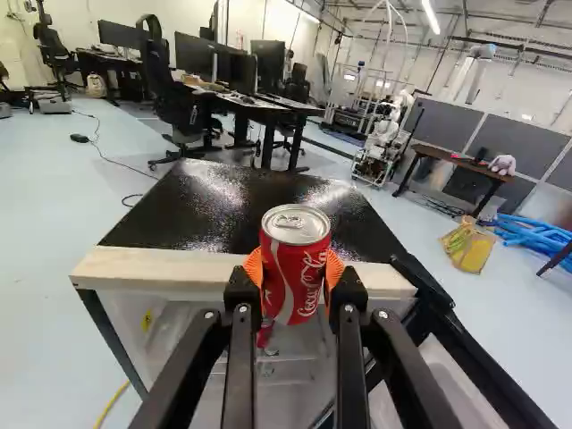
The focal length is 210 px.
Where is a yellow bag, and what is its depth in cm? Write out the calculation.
Position in the image: (467, 245)
Edges: (453, 263), (480, 231)
Span in pixels = √((480 − 453)² + (263 − 231)²) = 42 px
Physical span ≈ 33.0 cm
Distance = focal length × physical span / span in pixels = 210 × 33.0 / 42 = 165.0 cm
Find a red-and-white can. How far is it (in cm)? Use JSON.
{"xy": [295, 231], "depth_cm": 17.5}
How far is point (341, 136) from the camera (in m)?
5.512
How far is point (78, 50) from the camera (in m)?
3.652
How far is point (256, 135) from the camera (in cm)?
391.9
